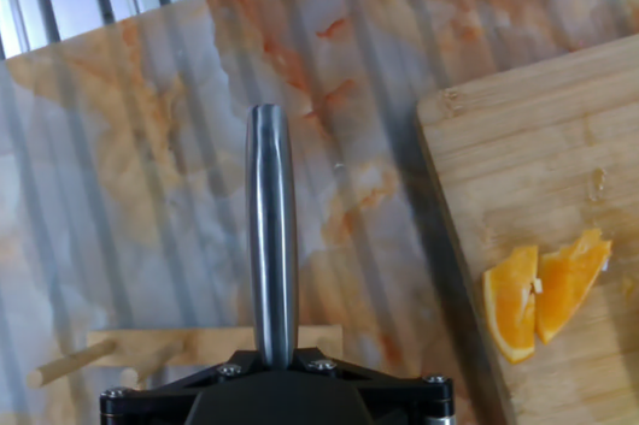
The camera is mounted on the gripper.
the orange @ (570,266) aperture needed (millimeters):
31
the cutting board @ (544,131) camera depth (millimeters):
333
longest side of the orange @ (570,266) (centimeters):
6
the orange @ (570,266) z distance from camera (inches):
12
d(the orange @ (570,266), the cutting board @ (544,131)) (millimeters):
85
